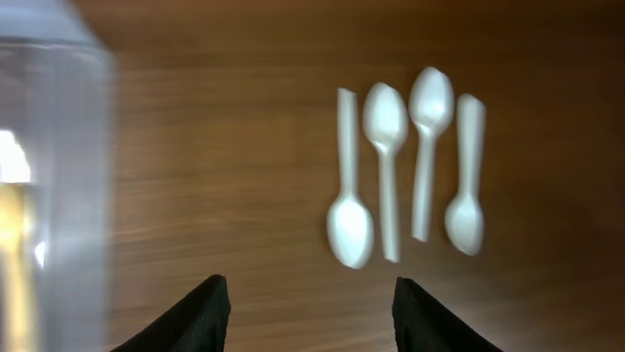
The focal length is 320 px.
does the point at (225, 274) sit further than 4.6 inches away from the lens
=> yep
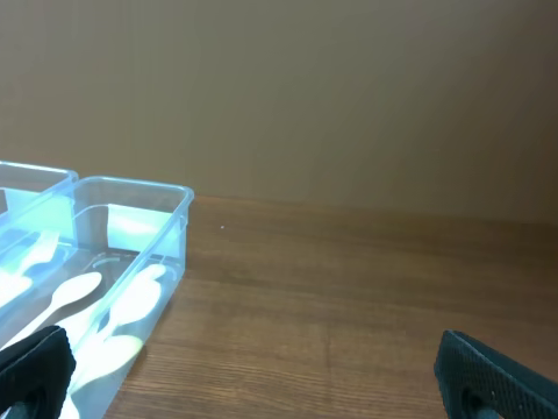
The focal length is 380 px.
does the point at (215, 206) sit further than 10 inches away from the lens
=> yep
